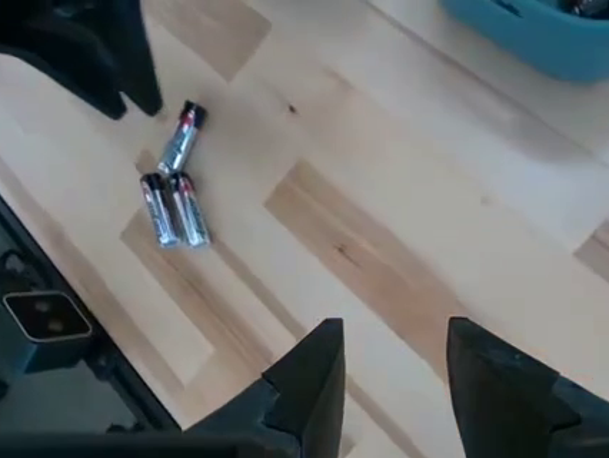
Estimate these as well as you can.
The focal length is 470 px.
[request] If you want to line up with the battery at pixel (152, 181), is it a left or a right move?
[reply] left
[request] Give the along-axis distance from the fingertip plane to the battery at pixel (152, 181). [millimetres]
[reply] 206
